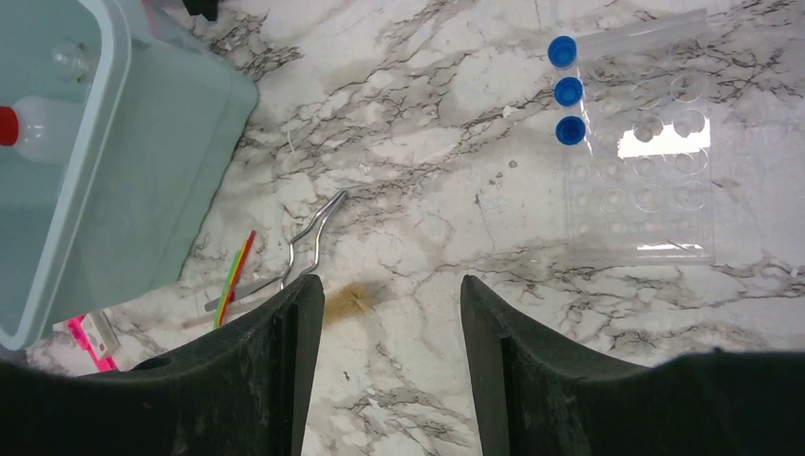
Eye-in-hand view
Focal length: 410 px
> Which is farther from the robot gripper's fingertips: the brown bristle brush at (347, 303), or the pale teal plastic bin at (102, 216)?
pale teal plastic bin
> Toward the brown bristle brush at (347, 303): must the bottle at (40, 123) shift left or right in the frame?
right
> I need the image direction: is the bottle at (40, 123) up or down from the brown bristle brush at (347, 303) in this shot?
up
